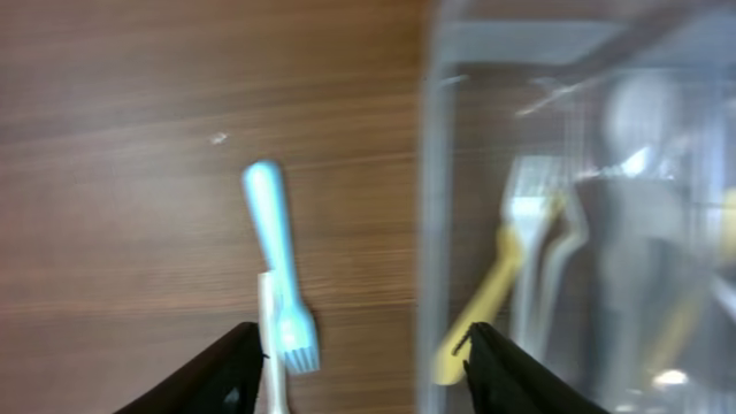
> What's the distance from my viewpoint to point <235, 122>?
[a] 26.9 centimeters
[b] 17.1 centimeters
a
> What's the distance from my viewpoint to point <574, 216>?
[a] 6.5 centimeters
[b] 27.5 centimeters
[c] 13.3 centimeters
b
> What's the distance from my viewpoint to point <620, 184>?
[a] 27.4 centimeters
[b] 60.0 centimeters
a
